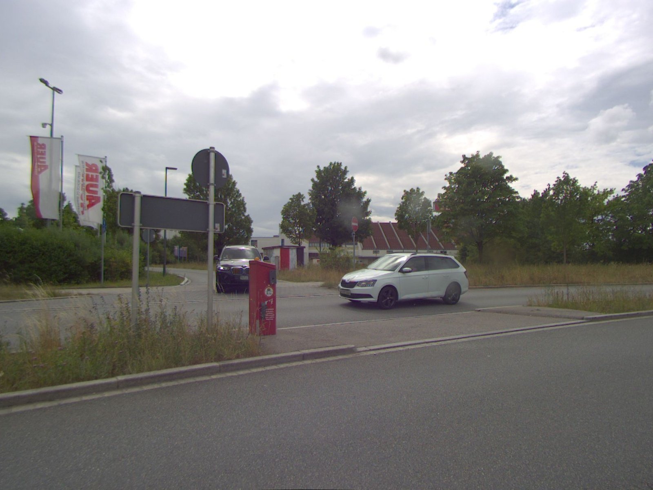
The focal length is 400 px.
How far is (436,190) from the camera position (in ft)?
140

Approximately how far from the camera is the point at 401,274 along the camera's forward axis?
11260mm

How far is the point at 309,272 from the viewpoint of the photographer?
21.7 metres

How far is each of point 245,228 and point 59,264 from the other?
3491cm

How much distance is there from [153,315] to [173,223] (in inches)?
50.8

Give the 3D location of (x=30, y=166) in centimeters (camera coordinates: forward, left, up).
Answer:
(2007, 1522, 386)

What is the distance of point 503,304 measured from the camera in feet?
34.6

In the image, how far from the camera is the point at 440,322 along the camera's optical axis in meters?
8.04

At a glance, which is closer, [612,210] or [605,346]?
[605,346]

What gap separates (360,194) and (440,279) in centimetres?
3555

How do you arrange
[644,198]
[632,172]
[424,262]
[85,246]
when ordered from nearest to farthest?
1. [424,262]
2. [85,246]
3. [644,198]
4. [632,172]

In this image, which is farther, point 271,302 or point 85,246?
point 85,246

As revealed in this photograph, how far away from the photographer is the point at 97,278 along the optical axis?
18675 mm

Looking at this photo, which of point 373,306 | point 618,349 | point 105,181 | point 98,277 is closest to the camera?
point 618,349

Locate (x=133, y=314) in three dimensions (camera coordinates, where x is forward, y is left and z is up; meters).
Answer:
(5.44, 2.67, -0.92)

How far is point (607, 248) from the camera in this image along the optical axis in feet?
138

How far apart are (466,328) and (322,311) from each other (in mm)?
3492

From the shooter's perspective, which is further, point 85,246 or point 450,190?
point 450,190

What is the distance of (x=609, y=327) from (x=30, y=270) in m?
19.1

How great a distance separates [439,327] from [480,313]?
2.44 metres

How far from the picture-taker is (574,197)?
33.5 meters

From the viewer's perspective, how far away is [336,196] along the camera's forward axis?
46327 mm

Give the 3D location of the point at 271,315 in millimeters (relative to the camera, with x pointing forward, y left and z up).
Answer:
(6555, 912, -1115)
